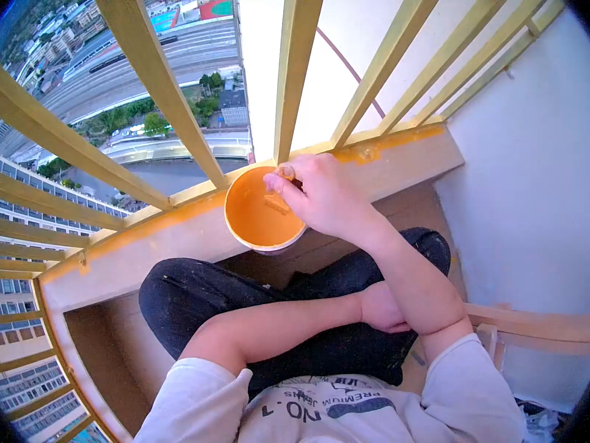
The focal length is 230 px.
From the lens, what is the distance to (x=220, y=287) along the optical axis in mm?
331

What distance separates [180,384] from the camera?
0.575 feet

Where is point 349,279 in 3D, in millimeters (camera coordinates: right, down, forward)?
(115, 122, 463)

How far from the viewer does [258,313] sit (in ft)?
1.009

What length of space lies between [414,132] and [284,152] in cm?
37.8

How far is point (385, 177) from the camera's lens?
46.3cm

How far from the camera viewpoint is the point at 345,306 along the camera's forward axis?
0.363 m

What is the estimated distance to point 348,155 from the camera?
1.511 ft

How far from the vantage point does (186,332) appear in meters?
0.279

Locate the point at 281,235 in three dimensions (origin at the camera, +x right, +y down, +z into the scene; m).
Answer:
(-0.022, 0.023, 0.372)

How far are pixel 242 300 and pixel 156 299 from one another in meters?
0.138

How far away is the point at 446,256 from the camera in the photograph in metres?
0.393

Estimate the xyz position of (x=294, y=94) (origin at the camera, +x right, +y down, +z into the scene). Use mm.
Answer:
(1, -136, 219)

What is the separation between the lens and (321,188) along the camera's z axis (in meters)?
0.228
